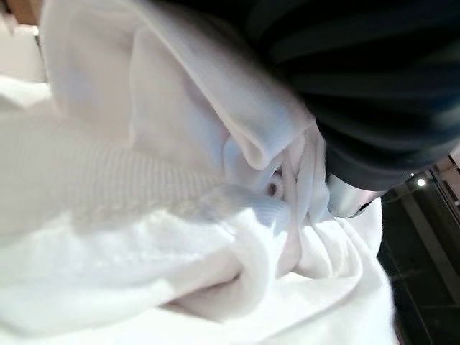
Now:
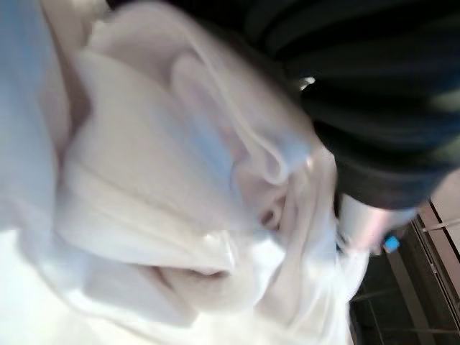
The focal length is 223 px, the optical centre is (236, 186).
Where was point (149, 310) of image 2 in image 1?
out of view
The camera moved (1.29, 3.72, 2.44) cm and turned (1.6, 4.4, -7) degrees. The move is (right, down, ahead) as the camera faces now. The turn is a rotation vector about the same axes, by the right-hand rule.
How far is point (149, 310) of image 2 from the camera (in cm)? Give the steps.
In image 1: out of view, so can't triangulate
Depth ≈ 8.0 cm
